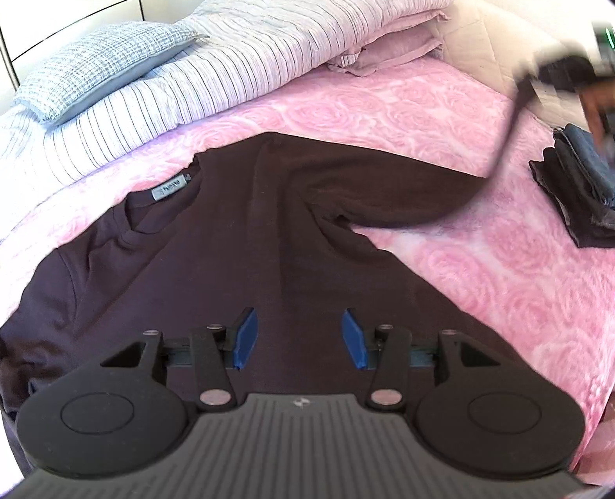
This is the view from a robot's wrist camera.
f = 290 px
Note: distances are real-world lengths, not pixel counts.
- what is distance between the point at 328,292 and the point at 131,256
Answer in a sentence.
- The distance of the point at 328,292 from the point at 131,256 is about 24.2 cm.
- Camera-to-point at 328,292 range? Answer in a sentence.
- By my estimate, the point at 328,292 is 29.6 cm from the camera.
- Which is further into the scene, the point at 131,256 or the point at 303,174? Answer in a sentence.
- Out of the point at 131,256 and the point at 303,174, the one further from the camera is the point at 303,174.
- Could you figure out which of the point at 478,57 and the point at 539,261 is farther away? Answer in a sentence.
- In this photo, of the point at 478,57 and the point at 539,261, the more distant one is the point at 478,57.
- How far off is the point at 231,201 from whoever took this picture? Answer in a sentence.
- The point at 231,201 appears at a camera distance of 36.0 cm.
